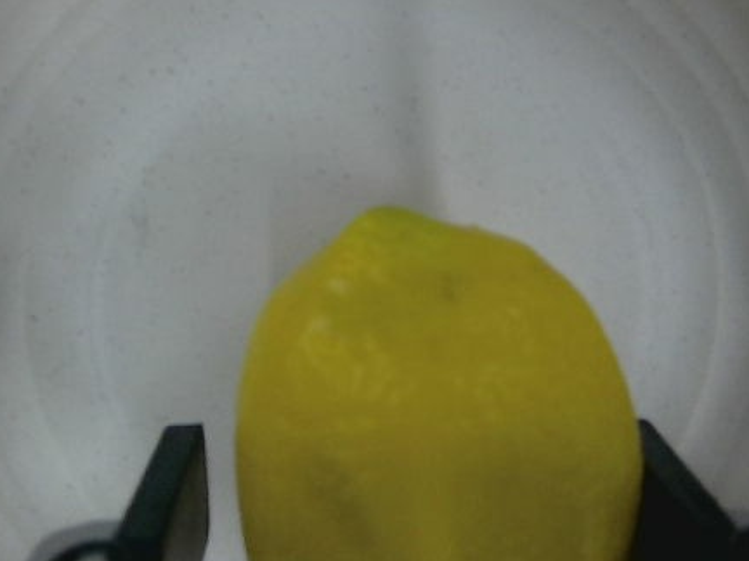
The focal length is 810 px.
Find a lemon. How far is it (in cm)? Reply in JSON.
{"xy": [437, 426], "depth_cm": 11.3}
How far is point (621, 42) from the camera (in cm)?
15.8
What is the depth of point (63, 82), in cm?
15.2
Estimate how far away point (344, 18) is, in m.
0.16
